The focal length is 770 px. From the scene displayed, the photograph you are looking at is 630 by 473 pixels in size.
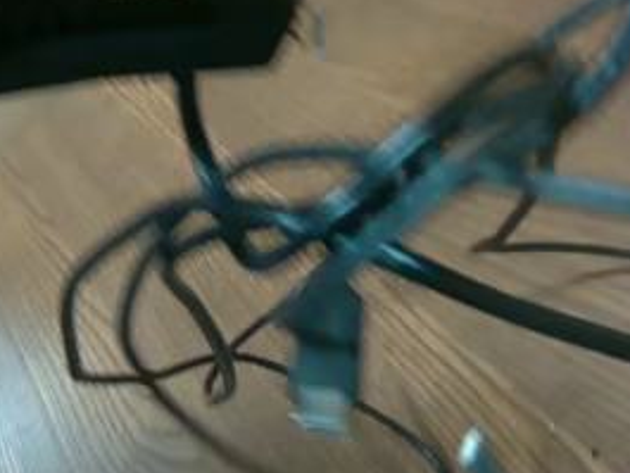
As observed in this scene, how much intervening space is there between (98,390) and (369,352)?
214 millimetres

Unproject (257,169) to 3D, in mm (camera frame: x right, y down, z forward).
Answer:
(-48, -54, 626)

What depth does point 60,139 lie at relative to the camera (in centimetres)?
81.1

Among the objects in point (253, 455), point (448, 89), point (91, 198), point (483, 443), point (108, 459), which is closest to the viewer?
point (483, 443)

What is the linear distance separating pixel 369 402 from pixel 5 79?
35.4 cm

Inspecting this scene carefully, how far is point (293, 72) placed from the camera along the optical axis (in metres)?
0.69

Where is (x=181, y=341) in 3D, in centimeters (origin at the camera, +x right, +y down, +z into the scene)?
(-9.7, 7.5, 54.8)

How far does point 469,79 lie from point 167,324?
285 millimetres

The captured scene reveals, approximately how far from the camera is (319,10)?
0.73 metres

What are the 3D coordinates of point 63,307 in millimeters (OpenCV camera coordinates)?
(-213, 60, 633)

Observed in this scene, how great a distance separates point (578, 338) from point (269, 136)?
317 millimetres

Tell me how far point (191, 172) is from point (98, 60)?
0.53 m

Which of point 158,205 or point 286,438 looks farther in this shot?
point 158,205

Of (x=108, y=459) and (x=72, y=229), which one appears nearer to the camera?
(x=108, y=459)

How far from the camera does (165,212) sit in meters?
0.65

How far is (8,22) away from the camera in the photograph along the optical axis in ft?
0.42

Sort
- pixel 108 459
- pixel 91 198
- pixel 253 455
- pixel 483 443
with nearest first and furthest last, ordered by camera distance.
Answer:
pixel 483 443, pixel 253 455, pixel 108 459, pixel 91 198

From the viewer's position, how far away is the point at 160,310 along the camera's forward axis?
1.895 feet

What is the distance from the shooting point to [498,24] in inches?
23.66

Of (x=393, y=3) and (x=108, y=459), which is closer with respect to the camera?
(x=108, y=459)

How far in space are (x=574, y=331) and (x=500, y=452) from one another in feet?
0.25

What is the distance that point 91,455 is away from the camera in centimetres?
52.0

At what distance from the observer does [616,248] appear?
0.44m
